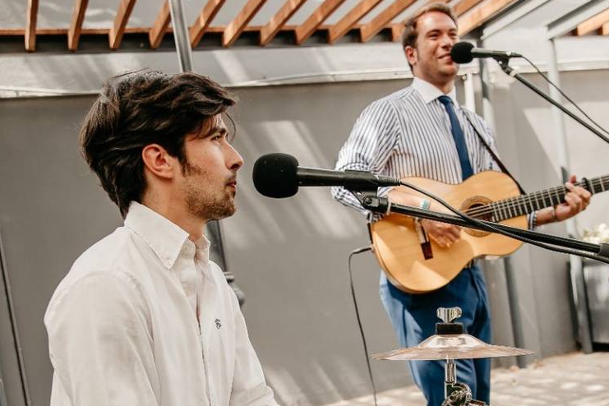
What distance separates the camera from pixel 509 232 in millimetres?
1749

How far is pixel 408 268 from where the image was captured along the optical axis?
3184mm

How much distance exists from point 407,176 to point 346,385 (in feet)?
11.4

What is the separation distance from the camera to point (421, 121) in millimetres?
3365

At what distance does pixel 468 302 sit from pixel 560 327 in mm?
4447

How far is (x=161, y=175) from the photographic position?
1.92m

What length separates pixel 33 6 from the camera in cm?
450

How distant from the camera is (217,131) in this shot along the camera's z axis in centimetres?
200

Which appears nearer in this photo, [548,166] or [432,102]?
[432,102]

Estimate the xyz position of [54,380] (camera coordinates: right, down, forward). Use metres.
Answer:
(-0.56, 0.39, 1.67)

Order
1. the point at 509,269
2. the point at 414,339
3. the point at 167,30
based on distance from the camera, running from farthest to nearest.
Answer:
the point at 509,269
the point at 167,30
the point at 414,339

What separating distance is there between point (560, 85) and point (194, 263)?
246 inches

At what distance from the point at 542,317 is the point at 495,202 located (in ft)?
13.3

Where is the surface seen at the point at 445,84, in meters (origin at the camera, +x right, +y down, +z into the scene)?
(0.65, -0.55, 3.46)

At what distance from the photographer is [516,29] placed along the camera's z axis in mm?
7201

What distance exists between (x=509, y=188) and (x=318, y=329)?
3.15 metres

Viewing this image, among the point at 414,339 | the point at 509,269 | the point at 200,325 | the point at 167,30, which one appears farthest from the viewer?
the point at 509,269

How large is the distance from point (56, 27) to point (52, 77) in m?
0.39

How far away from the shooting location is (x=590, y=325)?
23.0 ft

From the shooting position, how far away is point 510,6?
5.86 m

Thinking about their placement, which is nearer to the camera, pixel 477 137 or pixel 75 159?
pixel 477 137

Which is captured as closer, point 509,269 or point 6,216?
point 6,216

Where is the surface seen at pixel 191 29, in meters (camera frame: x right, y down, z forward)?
(-0.84, -1.28, 5.54)
